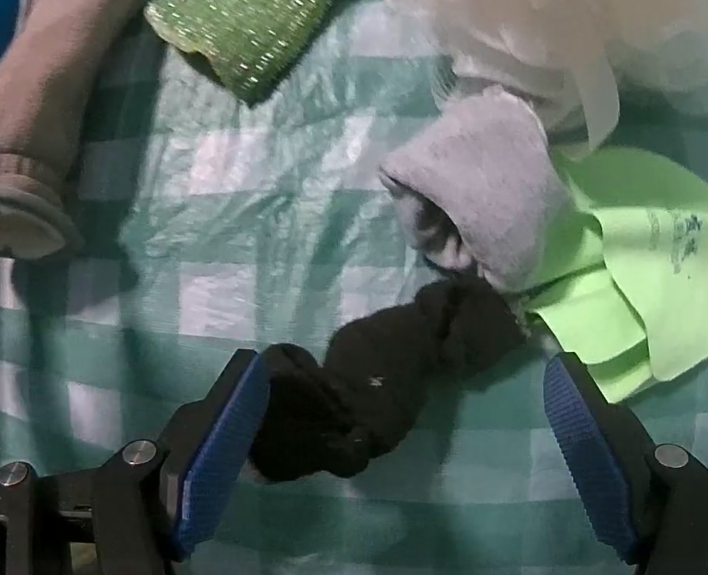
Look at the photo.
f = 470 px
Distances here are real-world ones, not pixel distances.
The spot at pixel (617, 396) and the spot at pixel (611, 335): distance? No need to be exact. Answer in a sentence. distance from the spot at pixel (617, 396) to the spot at pixel (611, 335) is roughly 3 cm
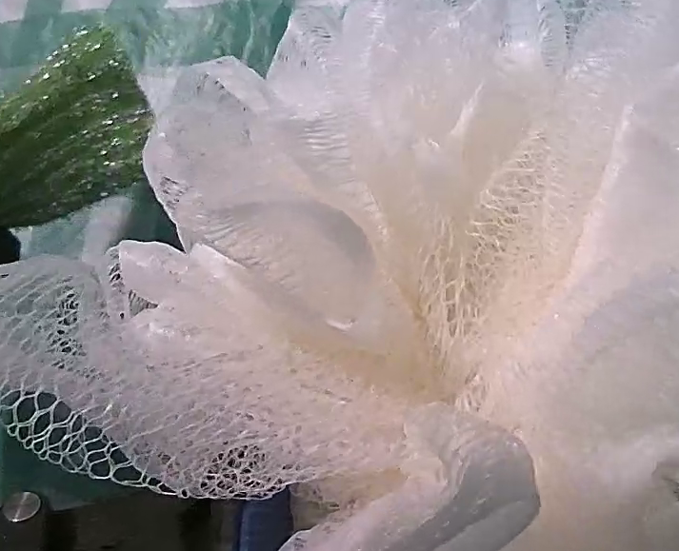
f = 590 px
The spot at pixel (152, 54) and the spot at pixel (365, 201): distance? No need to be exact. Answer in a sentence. distance from the spot at pixel (152, 54) to the spot at pixel (365, 201) is roughly 21 cm
